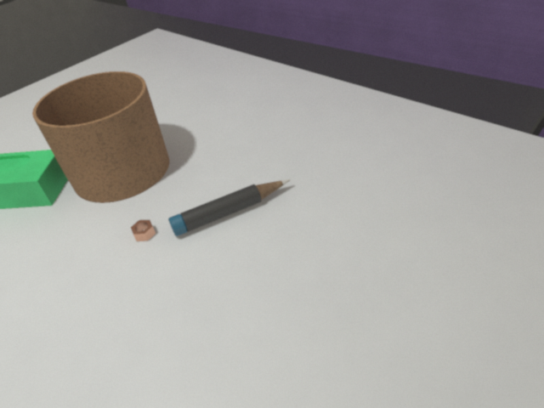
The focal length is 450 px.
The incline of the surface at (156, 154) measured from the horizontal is 89 deg.
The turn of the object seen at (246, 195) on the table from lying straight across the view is 26 deg.
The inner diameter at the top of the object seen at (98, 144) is 90 millimeters.
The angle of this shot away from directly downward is 49 deg.
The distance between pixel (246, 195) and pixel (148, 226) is 81 millimeters.
